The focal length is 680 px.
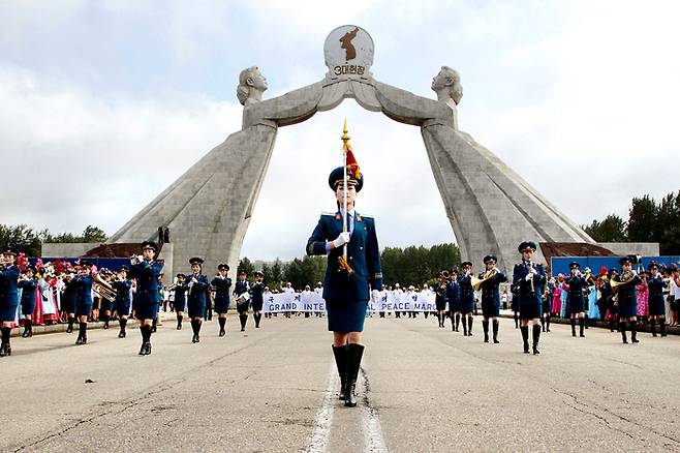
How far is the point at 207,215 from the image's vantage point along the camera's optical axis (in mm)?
48531

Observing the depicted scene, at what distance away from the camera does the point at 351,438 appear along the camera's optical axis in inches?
189

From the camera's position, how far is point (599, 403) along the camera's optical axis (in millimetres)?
6516

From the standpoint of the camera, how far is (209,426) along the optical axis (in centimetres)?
522

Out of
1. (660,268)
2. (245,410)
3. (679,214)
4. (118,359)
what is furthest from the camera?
(679,214)

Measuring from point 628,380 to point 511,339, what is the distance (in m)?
8.74

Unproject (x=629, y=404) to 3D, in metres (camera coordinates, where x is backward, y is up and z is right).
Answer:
(-6.50, -1.70, 2.77)

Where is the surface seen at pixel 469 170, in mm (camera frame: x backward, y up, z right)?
(-48844, 4042, 9309)

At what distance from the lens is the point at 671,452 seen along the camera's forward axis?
14.6 feet

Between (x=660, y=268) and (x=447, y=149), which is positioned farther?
(x=447, y=149)

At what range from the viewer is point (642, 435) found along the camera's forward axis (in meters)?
5.02

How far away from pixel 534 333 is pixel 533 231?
34.5 m

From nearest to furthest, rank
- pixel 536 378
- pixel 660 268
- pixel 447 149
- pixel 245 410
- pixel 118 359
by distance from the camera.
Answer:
1. pixel 245 410
2. pixel 536 378
3. pixel 118 359
4. pixel 660 268
5. pixel 447 149

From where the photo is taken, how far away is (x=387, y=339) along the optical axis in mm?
16766

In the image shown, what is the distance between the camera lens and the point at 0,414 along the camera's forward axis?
591 centimetres

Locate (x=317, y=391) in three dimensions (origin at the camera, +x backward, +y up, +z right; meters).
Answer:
(-7.25, -1.76, -0.24)

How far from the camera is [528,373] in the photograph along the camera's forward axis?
9102mm

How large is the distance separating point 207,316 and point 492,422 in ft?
99.3

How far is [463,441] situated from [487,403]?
5.71ft

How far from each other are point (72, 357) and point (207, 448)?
27.0 feet

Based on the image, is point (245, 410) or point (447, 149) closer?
point (245, 410)

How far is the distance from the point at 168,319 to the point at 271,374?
985 inches

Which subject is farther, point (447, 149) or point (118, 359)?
point (447, 149)
